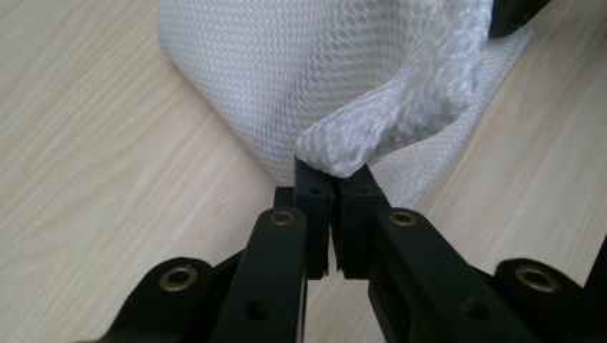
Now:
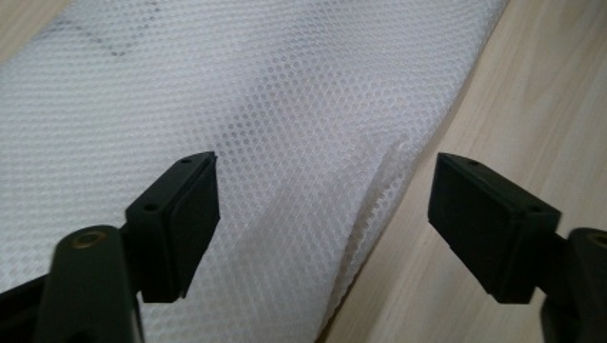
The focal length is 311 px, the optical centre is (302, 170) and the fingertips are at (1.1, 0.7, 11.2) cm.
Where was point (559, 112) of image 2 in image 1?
[546, 128]
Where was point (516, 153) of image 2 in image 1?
[509, 157]
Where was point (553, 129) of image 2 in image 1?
[540, 141]
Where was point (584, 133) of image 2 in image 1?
[566, 146]
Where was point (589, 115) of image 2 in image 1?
[571, 132]
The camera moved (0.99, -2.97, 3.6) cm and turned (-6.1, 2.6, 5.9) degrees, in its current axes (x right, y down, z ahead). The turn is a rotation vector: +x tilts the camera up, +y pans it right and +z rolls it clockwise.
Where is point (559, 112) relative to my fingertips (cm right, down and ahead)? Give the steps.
Match in image 1: (546, 128)
Lens distortion: small
Without the rotation = (546, 128) rotated by (6.1, -2.6, -5.9) degrees = (522, 72)
Shift in y = 72 - 112 = -40 px
Pixels from centre = 72 - 170 = -98 px
Depth = (focal length * move down - pixels from centre * move ahead) / shift = (311 * (-2.97) - (-98) * 3.6) / (-40) = (-923.67 - (-352.8)) / (-40) = -570.87 / (-40) = 14.3 cm
Right of the camera ~ 12.0 cm
Down from the camera ~ -2.7 cm
From the fingertips = (right, down, depth) - fingertips = (12.0, -2.7, 14.3) - (1.1, 0.7, 11.2) = (10.9, -3.4, 3.1) cm
Between the fingers? no
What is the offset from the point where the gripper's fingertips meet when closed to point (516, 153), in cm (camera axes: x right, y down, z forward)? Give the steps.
Match in image 1: (509, 157)
Lens distortion: small
Without the rotation = (509, 157) rotated by (6.1, -2.6, -5.9) degrees = (488, 104)
Shift in y = 104 - 153 = -49 px
Pixels from centre = 104 - 170 = -66 px
Depth = (focal length * move down - pixels from centre * move ahead) / shift = (311 * (-2.97) - (-66) * 3.6) / (-49) = (-923.67 - (-237.6)) / (-49) = -686.07 / (-49) = 14.0 cm
Right of the camera = (x - centre x) * depth / focal length = (516 - 302) * 14.0 / 311 = 9.6 cm
Down from the camera = (y - centre y) * depth / focal length = (153 - 170) * 14.0 / 311 = -0.8 cm
From the fingertips = (right, down, depth) - fingertips = (9.6, -0.8, 14.0) - (1.1, 0.7, 11.2) = (8.5, -1.5, 2.8) cm
Between the fingers? no
